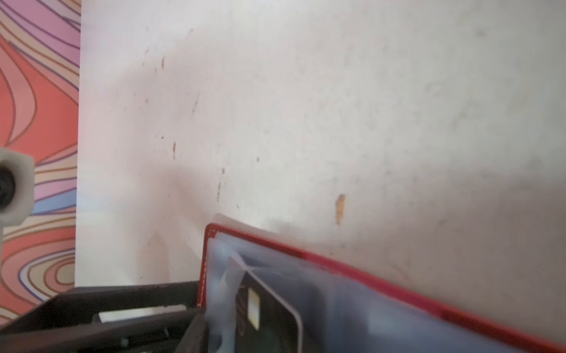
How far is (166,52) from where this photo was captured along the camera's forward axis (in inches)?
7.02

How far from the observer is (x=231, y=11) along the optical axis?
13.3 cm

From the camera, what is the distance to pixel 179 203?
16.4cm

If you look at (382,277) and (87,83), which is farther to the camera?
(87,83)

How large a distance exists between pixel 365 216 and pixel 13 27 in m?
0.56

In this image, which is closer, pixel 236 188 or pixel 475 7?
pixel 475 7

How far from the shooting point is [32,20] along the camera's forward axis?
0.36 metres

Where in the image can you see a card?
(269, 335)

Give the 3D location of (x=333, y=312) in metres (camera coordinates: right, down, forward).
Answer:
(0.015, 0.041, 0.087)

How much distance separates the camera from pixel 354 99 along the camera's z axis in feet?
0.30

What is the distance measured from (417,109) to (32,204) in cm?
16.3

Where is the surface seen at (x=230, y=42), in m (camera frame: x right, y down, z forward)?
(-0.028, -0.065, 0.133)

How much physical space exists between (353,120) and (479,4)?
0.125 ft

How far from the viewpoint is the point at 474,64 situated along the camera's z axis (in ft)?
0.24

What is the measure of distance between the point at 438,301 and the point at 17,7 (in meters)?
0.59

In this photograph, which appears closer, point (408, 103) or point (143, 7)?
point (408, 103)

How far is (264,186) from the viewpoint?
0.12 meters

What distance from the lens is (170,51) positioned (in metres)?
0.17
